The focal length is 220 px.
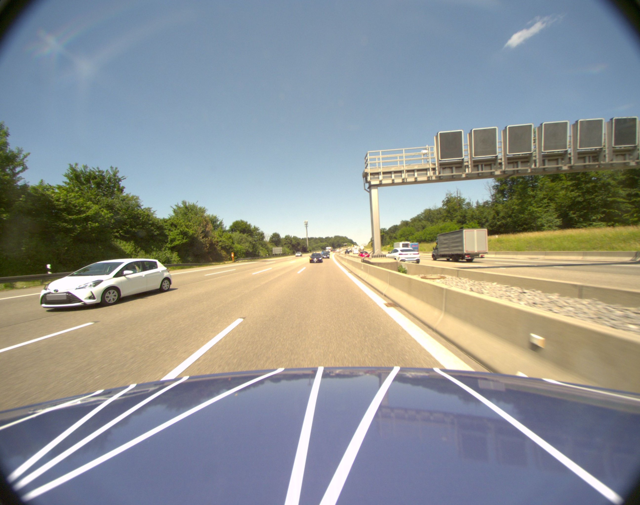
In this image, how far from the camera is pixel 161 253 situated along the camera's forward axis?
32098mm

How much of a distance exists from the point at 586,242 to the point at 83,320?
41406 mm

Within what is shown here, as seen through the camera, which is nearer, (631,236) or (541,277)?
(541,277)

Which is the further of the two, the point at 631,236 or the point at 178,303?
the point at 631,236

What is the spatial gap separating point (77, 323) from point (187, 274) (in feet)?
48.5

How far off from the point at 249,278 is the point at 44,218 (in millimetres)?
20105

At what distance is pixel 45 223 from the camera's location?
19256 mm

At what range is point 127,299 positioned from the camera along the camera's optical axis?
25.9 ft

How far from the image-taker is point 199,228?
42.6 meters

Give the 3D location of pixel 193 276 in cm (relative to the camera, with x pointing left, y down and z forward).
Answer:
(1009, 170, 1775)

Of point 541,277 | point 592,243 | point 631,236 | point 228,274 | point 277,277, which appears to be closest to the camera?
point 541,277

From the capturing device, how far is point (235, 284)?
1225 centimetres

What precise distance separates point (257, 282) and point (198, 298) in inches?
174

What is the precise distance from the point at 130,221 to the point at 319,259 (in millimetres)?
24704

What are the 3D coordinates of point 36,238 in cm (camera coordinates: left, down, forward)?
(2716, -155, 2145)

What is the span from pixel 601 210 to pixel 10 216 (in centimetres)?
9024

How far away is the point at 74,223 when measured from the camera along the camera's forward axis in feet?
75.3

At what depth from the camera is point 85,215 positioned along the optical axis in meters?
22.0

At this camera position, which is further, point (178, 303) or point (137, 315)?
point (178, 303)

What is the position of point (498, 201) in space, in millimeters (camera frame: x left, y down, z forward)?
(-55224, -16877, 70212)

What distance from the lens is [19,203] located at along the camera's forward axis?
60.6 feet

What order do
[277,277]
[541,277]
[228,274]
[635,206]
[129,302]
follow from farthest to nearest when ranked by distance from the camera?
[635,206] > [228,274] > [277,277] > [541,277] > [129,302]

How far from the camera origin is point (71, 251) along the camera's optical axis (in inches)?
813
